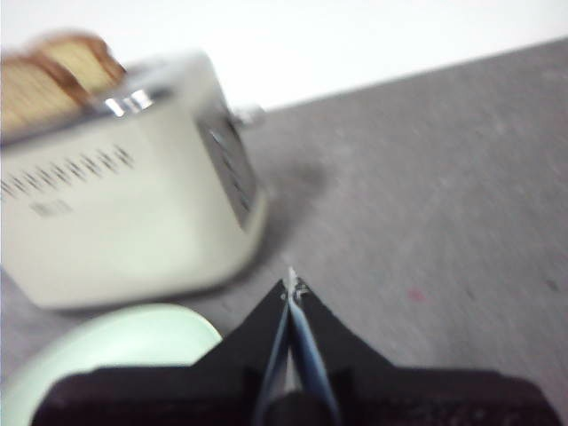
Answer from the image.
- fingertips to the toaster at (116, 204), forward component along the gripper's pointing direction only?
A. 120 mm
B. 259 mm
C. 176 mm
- C.
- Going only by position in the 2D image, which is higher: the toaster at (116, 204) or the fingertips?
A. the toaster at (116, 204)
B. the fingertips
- A.
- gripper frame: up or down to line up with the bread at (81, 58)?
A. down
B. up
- B.
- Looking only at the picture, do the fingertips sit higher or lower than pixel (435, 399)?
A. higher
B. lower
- A.
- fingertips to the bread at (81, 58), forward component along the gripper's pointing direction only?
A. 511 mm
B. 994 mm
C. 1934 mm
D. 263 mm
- D.
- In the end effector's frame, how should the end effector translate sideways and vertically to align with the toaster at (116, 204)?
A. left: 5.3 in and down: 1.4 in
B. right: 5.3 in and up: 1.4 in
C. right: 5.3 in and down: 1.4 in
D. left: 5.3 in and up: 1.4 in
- A.
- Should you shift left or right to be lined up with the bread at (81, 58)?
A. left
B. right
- A.
